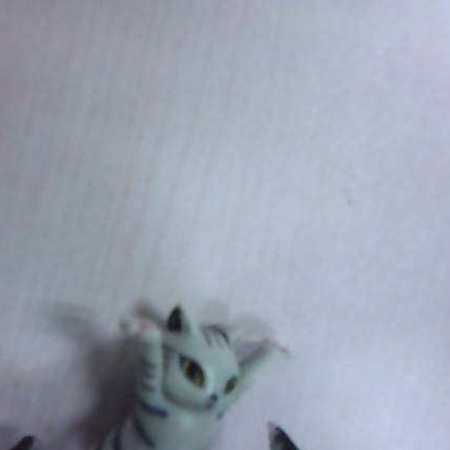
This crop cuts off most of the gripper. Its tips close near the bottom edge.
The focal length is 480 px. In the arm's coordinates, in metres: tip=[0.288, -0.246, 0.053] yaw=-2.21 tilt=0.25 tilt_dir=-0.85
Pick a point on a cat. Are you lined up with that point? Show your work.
Cat: pixel (171, 409)
Where the gripper would land: (155, 442)
Error right in the image ≈ 0.004 m
Error up in the image ≈ 0.007 m
Image right, in the arm's axes = (cos(yaw), sin(yaw)) = (cos(-2.21), sin(-2.21)) = (-0.597, -0.803)
Image up, in the arm's axes = (-sin(yaw), cos(yaw)) = (0.803, -0.597)
Move = error right × image right + error up × image up = 0.004 × (-0.597, -0.803) + 0.007 × (0.803, -0.597) = (0.003, -0.007) m
New position = tip + move = (0.288, -0.246) + (0.003, -0.007) = (0.291, -0.253) m
Length of the move = √(0.003² + (-0.007)²) = 0.008 m
Lined up (within 0.02 m)? 0.008 < 0.02, so yes
